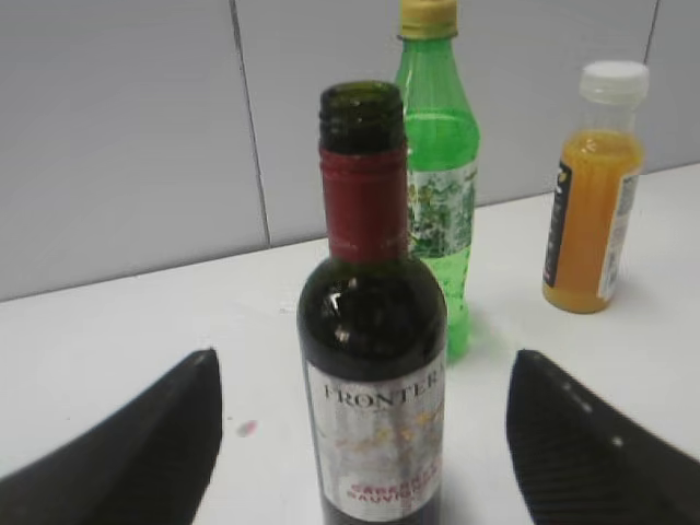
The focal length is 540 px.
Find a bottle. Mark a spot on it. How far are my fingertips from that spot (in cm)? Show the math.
Where the fingertips would meet: at (362, 391), depth ≈ 12.0 cm
Bottle: at (373, 312), depth ≈ 18.5 cm
Forward = object depth - fingertip depth = 18.5 - 12.0 = 6.5 cm
Right of the fingertips ≈ 0.5 cm
Down from the fingertips ≈ -1.0 cm
Total distance = √(forward² + right² + down²) = √(6.5² + 0.5² + (-1.0)²) = 6.6 cm
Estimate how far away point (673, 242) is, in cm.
51.2
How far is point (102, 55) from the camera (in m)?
0.428
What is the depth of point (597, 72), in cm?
35.5
